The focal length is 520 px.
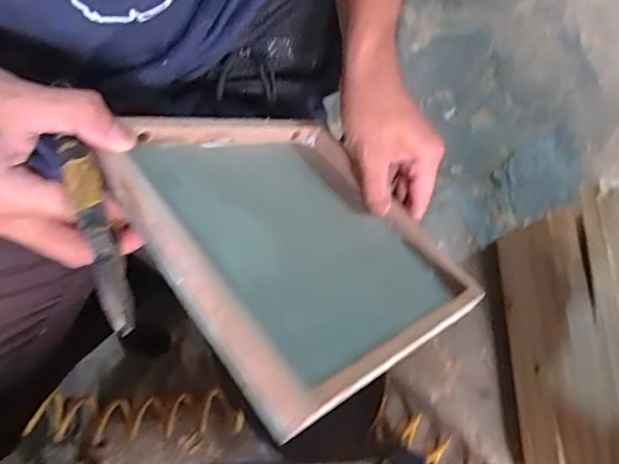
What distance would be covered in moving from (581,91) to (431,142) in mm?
692

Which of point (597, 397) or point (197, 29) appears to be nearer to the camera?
point (197, 29)

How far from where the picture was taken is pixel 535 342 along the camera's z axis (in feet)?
2.367

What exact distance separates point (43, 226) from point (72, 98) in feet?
0.214

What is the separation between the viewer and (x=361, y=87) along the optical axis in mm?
369

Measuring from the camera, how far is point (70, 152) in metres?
0.255

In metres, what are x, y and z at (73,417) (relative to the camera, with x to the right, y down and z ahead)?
(-0.347, 0.273, 0.772)

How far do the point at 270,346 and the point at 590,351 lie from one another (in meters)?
0.508

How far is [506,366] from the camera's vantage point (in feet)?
2.664

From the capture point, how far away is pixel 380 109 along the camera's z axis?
0.371 metres

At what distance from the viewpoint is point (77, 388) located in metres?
0.793

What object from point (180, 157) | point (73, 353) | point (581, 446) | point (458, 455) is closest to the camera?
point (180, 157)

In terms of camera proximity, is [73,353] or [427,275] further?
[73,353]

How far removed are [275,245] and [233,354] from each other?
10.2 centimetres

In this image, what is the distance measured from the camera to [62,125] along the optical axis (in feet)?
0.822

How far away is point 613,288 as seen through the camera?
544mm

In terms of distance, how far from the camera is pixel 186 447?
785 millimetres

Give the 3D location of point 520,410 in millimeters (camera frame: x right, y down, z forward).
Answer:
(315, 265, 781)

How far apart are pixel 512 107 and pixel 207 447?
75.3 cm

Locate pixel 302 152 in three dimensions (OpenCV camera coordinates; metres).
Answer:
(-0.005, -0.063, 0.412)

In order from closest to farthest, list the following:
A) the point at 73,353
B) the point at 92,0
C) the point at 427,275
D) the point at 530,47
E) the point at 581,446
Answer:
the point at 92,0, the point at 427,275, the point at 73,353, the point at 581,446, the point at 530,47

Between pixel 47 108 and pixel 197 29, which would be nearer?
pixel 47 108

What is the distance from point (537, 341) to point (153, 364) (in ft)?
1.838
